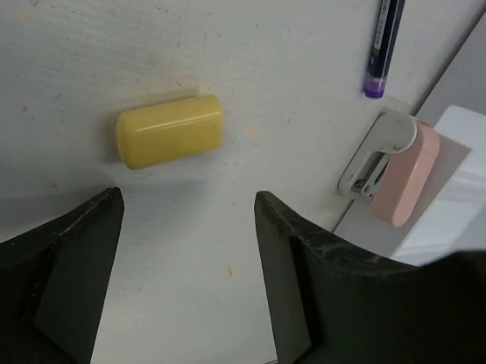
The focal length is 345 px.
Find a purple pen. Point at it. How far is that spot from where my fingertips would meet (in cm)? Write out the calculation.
Where the fingertips would meet: at (186, 195), depth ~ 14.9 cm
Purple pen: at (390, 18), depth ~ 16.3 cm
Forward = object depth - fingertip depth = 16.3 - 14.9 = 1.4 cm
Right of the fingertips ~ 9.7 cm
Down from the fingertips ~ -8.4 cm
Distance = sqrt(forward**2 + right**2 + down**2) = sqrt(1.4**2 + 9.7**2 + (-8.4)**2) = 12.9 cm
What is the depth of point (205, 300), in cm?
23.4
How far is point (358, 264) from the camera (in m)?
0.067
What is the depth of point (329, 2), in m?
0.151
